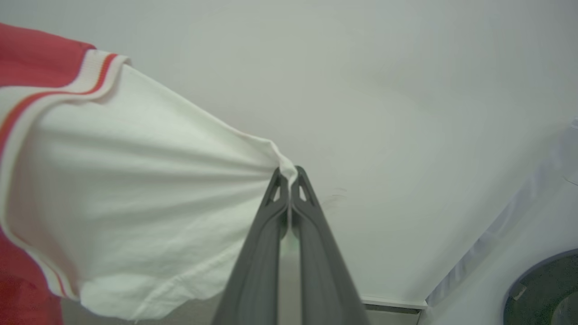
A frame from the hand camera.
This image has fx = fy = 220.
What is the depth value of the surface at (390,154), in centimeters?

58.2 centimeters.

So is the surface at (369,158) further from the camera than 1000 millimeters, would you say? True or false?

False.

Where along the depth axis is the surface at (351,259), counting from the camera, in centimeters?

75.3 centimeters.

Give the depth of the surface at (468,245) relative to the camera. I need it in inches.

29.9 inches.

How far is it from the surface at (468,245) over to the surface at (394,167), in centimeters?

47.5 centimeters.

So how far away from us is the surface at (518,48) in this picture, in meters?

0.410 meters.

